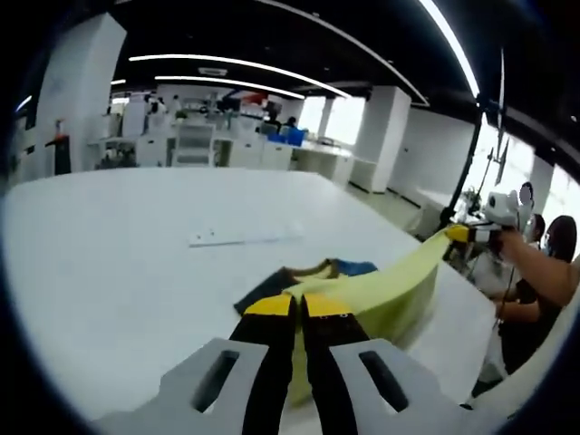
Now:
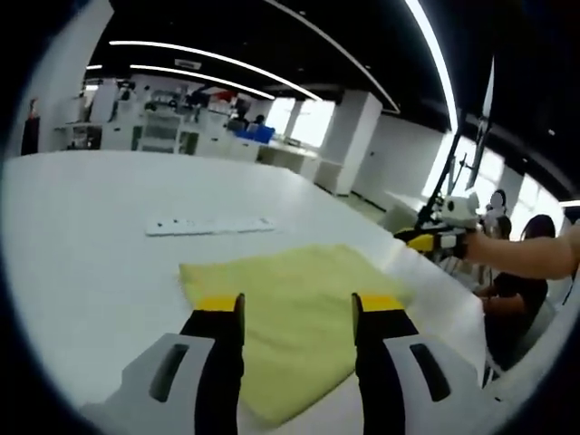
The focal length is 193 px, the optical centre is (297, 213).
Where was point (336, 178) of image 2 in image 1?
[371, 177]
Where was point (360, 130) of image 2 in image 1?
[391, 126]
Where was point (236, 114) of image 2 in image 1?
[267, 117]
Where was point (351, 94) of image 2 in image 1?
[379, 90]
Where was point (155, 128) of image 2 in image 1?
[188, 138]
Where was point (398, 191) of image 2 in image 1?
[431, 188]
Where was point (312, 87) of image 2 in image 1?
[340, 85]
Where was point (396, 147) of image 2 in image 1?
[428, 141]
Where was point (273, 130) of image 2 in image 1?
[305, 131]
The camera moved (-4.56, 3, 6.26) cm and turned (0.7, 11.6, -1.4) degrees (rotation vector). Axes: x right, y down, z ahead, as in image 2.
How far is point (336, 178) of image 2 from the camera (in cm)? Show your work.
Match in image 1: (371, 177)
Lens distortion: small
With the camera's turn undone = (371, 177) rotated by (-0.7, -11.6, 1.4) degrees = (330, 183)
Parallax in x = 330 - 336 = -6 px, too small to triangulate
Depth by eye: about 414.3 cm
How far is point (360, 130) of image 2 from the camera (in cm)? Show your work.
Match in image 1: (391, 126)
Lens distortion: too large to triangulate
Depth by eye: about 385.5 cm
